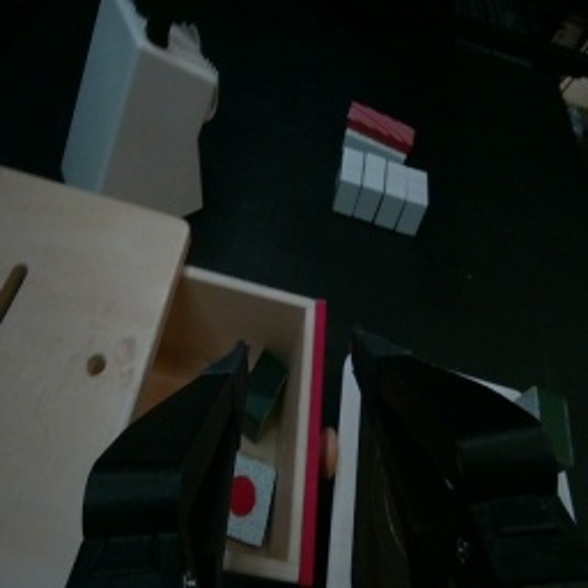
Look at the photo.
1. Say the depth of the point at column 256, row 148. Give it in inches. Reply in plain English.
I'd estimate 14.7 in.
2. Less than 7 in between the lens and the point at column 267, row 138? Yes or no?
no
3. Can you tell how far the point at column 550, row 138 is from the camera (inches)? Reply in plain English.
18.2 in.
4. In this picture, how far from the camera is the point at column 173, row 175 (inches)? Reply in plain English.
Close to 11.1 in.
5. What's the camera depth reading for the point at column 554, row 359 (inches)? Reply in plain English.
The depth is 12.6 in.
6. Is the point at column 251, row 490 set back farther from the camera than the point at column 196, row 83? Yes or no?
no
